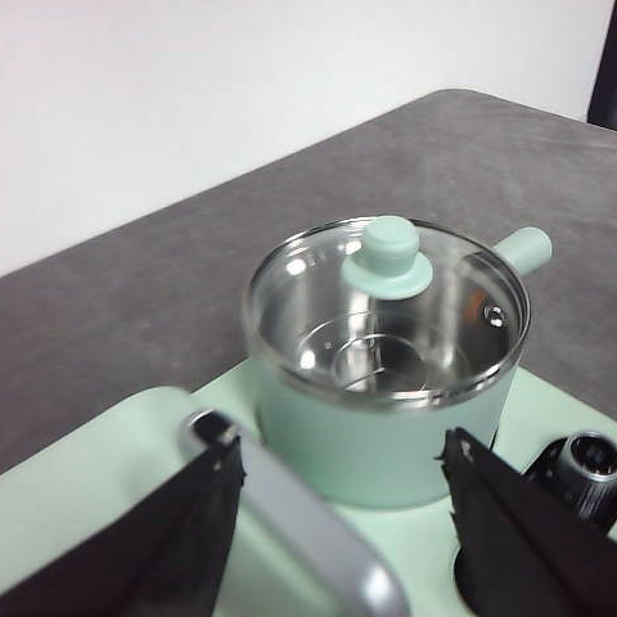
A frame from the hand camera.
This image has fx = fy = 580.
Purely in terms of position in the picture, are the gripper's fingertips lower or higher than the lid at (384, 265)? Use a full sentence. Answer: In the picture, the gripper's fingertips appear lower than the lid at (384, 265).
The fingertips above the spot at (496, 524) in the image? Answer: Yes.
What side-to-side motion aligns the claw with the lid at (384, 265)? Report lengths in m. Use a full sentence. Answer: The horizontal offset in the image from the tool tip to the lid at (384, 265) is 0.020 m to the right.
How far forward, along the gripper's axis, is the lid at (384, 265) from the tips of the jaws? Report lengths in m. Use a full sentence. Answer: For the fingertips to be even with the lid at (384, 265), the arm must advance 0.184 m.
